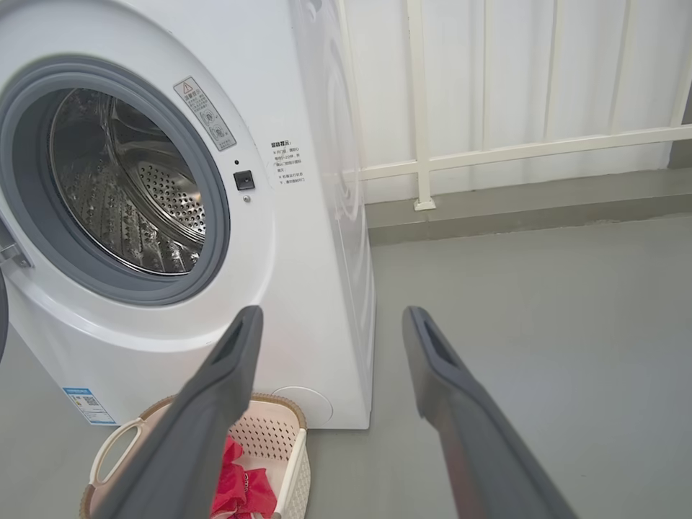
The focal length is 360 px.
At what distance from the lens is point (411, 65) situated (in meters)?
0.983

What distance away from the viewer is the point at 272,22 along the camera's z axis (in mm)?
311

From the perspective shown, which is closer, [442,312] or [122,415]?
[122,415]

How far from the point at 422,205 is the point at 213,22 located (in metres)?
0.936

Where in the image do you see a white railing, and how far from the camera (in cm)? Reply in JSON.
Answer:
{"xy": [545, 145], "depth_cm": 108.8}

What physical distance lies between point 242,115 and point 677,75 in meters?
1.276

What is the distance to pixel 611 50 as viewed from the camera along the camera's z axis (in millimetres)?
993

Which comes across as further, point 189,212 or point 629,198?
point 629,198

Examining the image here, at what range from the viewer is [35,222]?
454 mm

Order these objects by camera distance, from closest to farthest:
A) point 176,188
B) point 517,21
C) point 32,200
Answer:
point 32,200, point 176,188, point 517,21

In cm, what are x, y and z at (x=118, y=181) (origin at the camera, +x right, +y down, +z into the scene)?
(-45.2, -15.5, 66.7)

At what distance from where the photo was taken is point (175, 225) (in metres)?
0.742

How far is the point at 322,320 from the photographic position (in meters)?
0.462

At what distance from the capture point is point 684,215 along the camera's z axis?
1.081m

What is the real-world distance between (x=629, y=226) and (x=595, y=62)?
48.6cm

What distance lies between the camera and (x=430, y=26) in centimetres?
100.1

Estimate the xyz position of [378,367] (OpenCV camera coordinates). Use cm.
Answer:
(6.7, 22.1, 72.0)

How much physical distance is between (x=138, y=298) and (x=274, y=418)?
0.884 ft
